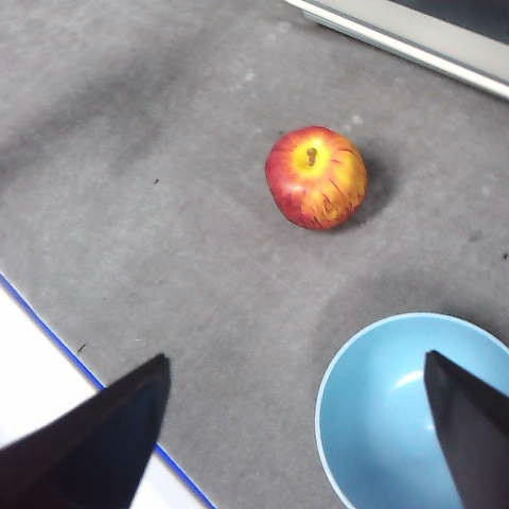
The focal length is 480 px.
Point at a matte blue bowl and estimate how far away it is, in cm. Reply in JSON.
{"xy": [381, 456], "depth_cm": 29.3}
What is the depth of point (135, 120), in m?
0.475
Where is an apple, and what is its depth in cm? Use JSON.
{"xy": [315, 170], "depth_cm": 33.3}
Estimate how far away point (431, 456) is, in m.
0.293
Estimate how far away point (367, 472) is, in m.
0.279
